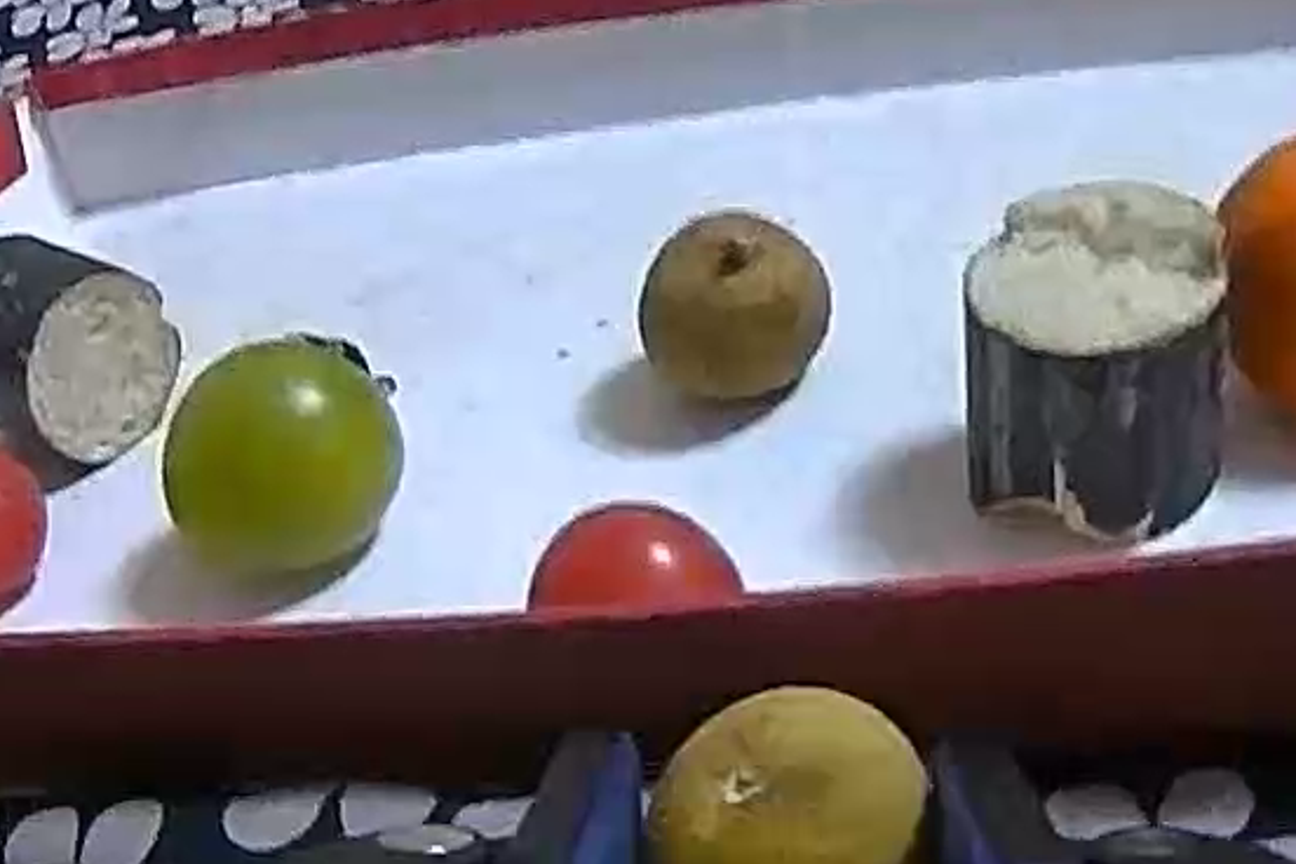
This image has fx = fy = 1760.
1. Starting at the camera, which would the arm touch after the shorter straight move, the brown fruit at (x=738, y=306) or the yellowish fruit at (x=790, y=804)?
the yellowish fruit
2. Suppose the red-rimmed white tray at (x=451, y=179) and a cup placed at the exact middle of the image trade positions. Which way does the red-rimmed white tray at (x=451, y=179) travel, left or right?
right
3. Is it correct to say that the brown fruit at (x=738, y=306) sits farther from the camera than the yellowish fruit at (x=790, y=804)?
yes
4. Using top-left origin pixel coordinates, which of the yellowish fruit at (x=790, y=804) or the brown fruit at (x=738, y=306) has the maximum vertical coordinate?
the yellowish fruit
